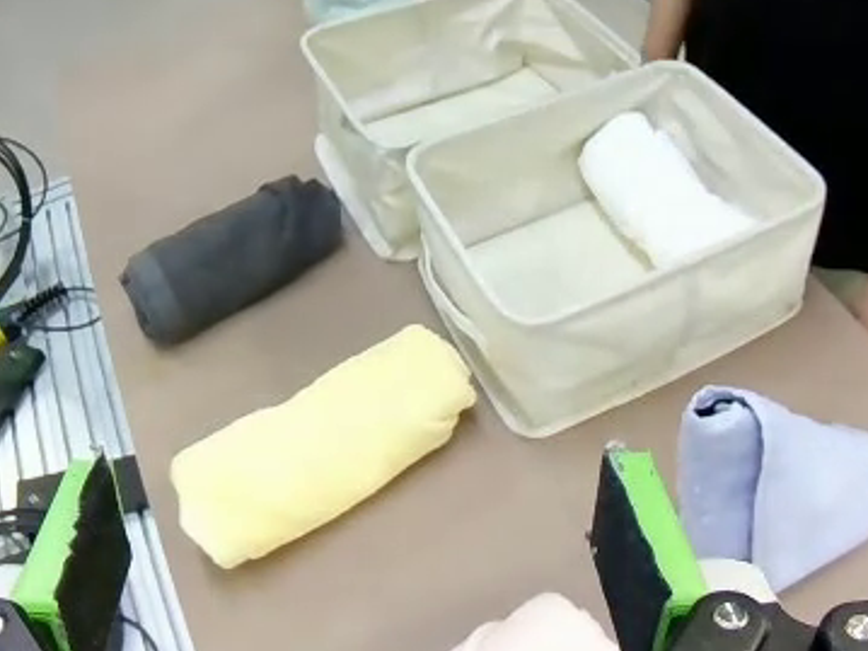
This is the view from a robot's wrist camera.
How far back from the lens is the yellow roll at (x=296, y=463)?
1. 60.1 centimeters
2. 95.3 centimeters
1
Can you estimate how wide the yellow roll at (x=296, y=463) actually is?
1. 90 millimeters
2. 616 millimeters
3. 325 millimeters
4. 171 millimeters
1
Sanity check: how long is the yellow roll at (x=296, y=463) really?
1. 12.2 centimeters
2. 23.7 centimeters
2
